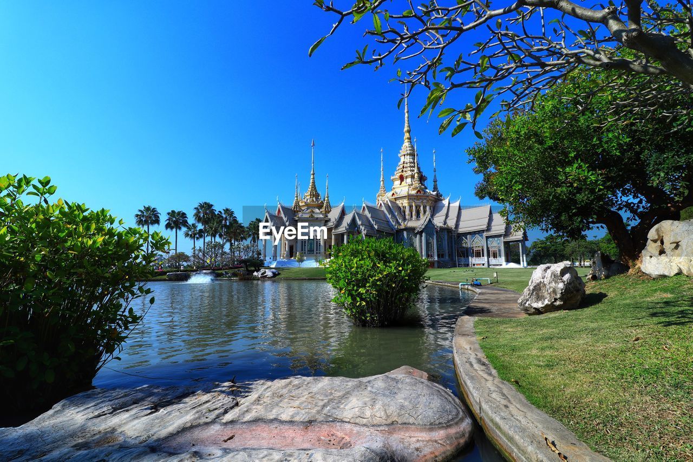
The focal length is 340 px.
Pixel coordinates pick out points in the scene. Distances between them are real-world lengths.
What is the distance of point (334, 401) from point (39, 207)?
3856 millimetres

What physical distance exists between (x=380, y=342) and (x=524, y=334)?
9.56 feet

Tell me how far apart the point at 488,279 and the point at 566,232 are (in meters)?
10.5

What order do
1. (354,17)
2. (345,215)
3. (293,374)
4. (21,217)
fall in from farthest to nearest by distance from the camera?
(345,215)
(293,374)
(21,217)
(354,17)

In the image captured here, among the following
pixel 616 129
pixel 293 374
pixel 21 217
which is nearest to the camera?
pixel 21 217

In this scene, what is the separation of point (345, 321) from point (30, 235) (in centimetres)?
806

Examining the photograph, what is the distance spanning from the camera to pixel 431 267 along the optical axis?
4875cm

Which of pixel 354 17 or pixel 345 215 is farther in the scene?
pixel 345 215

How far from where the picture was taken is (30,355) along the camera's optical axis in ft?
11.3

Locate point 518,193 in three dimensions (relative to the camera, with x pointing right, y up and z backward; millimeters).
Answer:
(6445, 1416, -12680)

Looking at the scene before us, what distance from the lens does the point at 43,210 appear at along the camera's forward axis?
373 cm

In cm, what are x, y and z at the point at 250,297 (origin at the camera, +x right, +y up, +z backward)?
(-544, -379, -1933)

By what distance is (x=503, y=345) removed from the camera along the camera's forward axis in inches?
226

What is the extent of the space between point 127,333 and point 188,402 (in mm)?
7500

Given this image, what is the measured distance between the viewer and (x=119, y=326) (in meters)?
4.35

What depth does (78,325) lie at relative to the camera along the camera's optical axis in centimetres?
401

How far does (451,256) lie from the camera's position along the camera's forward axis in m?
52.8

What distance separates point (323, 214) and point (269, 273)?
1883 centimetres

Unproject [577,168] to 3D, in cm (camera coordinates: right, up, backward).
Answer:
(707, 191, -1039)

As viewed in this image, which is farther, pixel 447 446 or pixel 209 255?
pixel 209 255

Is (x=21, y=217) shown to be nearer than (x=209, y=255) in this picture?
Yes

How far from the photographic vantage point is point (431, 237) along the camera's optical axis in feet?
167

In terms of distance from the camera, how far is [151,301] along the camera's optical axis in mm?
4297
